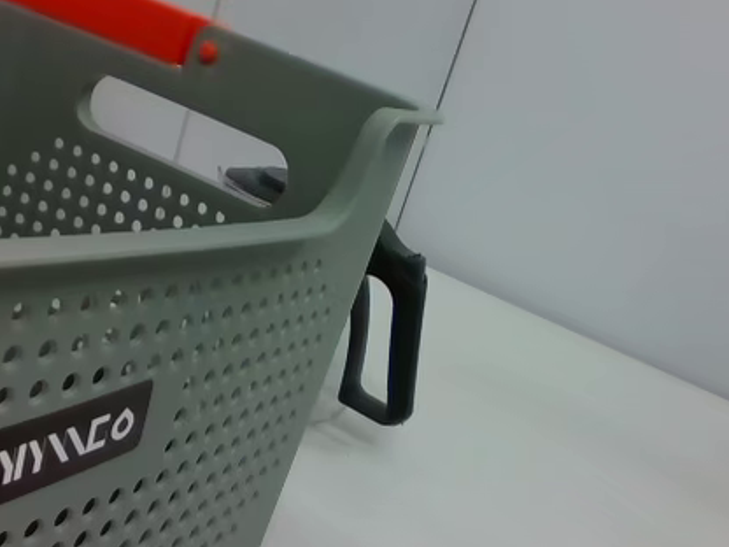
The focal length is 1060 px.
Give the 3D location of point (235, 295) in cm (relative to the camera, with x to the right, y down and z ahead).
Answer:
(-3.6, 0.6, 30.0)

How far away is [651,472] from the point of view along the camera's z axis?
673mm

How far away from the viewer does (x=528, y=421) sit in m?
0.688

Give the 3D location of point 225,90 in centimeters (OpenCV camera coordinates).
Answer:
(-5.7, -7.5, 44.1)

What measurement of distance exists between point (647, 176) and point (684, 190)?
3.2 cm

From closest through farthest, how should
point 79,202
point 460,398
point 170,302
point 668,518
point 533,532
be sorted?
1. point 170,302
2. point 79,202
3. point 533,532
4. point 668,518
5. point 460,398

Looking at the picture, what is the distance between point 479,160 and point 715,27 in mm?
224

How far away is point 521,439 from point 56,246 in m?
0.476

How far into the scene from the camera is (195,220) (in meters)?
0.453

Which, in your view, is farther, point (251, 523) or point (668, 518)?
point (668, 518)

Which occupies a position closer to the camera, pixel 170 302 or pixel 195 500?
pixel 170 302

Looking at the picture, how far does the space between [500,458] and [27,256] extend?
443 millimetres

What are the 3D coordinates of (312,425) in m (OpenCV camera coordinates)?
(-0.028, 0.082, 0.572)

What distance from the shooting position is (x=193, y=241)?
0.258m

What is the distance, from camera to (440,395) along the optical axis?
682mm

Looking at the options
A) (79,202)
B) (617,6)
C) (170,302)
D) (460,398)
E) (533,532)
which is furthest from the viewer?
(617,6)

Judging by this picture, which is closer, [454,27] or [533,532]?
[533,532]

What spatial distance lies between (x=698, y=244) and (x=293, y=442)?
1.961 ft

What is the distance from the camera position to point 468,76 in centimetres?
97.9

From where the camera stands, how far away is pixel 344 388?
557mm

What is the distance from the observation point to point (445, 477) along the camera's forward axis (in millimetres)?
564

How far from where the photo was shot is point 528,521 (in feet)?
1.795

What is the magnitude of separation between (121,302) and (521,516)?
0.348 meters
